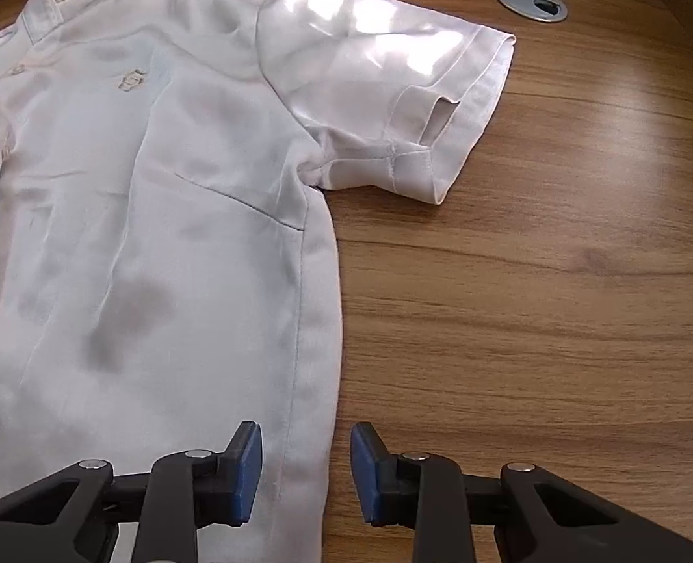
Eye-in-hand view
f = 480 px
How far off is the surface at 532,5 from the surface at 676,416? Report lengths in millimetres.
317 mm
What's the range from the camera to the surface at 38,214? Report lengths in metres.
0.237 m
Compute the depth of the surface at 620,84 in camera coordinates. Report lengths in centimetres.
28.3 cm
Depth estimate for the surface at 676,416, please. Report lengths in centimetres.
17.9 cm
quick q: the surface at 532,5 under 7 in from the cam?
nope
